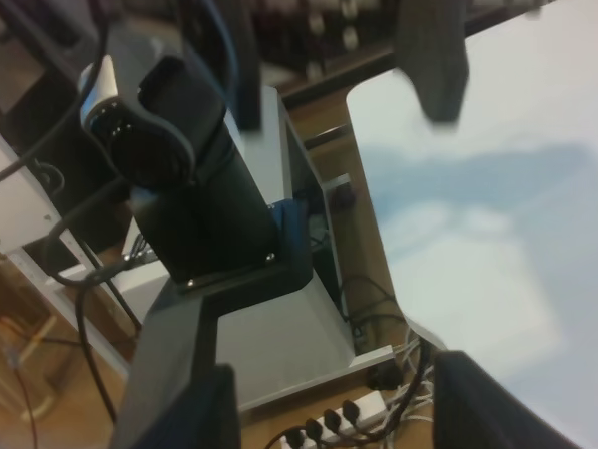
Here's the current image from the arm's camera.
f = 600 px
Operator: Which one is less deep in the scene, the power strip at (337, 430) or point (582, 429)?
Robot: Point (582, 429)
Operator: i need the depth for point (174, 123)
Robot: 366 millimetres
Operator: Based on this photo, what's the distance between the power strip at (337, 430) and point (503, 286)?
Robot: 676 millimetres
